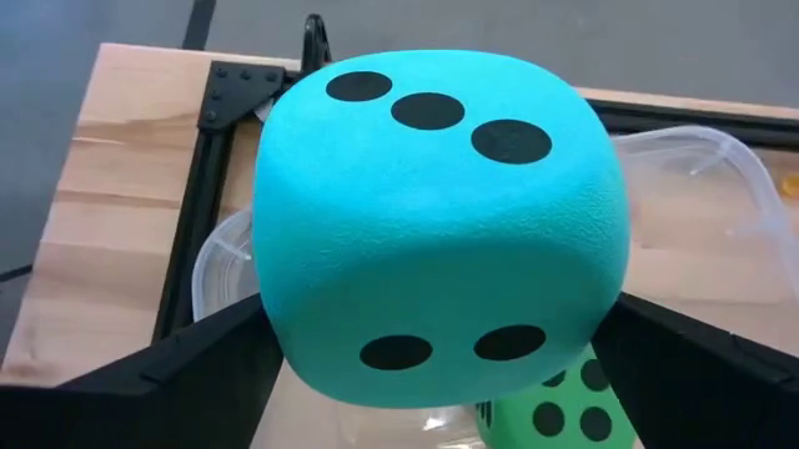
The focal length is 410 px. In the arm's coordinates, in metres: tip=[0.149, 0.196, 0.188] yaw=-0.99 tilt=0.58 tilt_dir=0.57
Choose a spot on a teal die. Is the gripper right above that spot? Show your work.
Teal die: pixel (437, 225)
Spot straight below the gripper: (440, 298)
Error right in the picture: about -0.005 m
Error up in the picture: about 0.009 m
Picture right, in the arm's axes = (cos(yaw), sin(yaw)) = (cos(-0.99), sin(-0.99)) = (0.549, -0.836)
Picture up, in the arm's axes = (-sin(yaw), cos(yaw)) = (0.836, 0.549)
Move = error right * picture right + error up * picture up = -0.005 * (0.549, -0.836) + 0.009 * (0.836, 0.549) = (0.005, 0.009) m
New position = tip + move = (0.149, 0.196) + (0.005, 0.009) = (0.154, 0.205) m
Length of the move = sqrt(0.005^2 + 0.009^2) = 0.010 m
Lined up (within 0.02 m)? 0.010 < 0.02, so yes
